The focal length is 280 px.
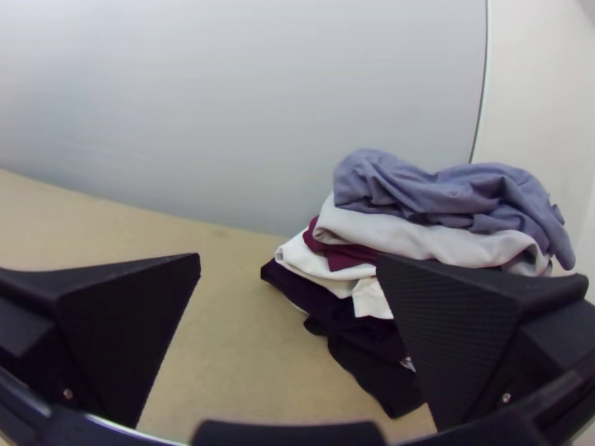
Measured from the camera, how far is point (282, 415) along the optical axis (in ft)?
0.634

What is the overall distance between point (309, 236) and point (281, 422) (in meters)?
0.186

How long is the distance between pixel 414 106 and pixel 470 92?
0.651 ft

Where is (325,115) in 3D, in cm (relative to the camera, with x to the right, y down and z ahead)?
(6.1, -23.1, 57.8)

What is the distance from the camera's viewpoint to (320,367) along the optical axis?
0.846 ft

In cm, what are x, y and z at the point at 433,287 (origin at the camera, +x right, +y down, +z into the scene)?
(3.8, 1.9, 7.2)

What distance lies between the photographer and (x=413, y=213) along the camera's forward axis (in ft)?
0.851

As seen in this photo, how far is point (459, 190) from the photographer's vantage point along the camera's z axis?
23.4cm

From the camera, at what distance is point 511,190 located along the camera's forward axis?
21.2 cm

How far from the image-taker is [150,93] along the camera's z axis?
1.652ft

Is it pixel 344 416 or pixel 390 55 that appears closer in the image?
pixel 344 416

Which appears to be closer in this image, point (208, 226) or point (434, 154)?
point (208, 226)

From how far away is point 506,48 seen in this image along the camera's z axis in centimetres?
51.3

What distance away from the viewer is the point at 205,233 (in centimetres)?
50.6

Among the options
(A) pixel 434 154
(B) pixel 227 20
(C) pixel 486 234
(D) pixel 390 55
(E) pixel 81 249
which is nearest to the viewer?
(C) pixel 486 234

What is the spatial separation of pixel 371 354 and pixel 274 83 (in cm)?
52.1

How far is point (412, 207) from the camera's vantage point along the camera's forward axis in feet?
0.840

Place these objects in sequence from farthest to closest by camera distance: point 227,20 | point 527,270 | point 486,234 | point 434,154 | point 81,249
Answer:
1. point 434,154
2. point 227,20
3. point 81,249
4. point 486,234
5. point 527,270

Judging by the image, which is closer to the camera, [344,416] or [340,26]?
[344,416]

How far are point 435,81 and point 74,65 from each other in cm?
89.2

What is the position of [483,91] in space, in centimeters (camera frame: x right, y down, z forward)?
(52.5, -34.8, 60.4)

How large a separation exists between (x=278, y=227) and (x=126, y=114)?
1.423 ft

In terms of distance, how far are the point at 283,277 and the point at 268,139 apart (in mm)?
336
